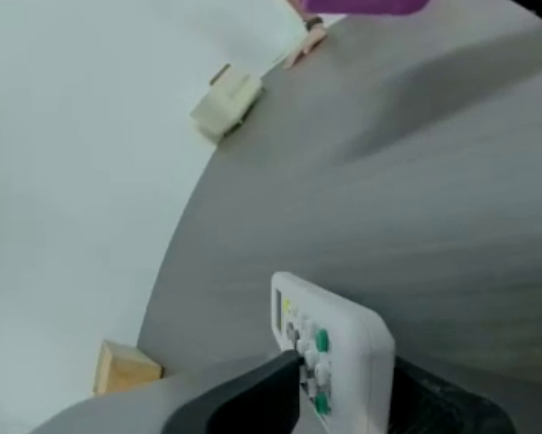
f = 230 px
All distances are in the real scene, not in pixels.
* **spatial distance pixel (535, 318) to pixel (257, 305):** 21.2 centimetres
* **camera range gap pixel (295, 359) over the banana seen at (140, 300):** not in frame
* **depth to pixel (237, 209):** 36.5 centimetres
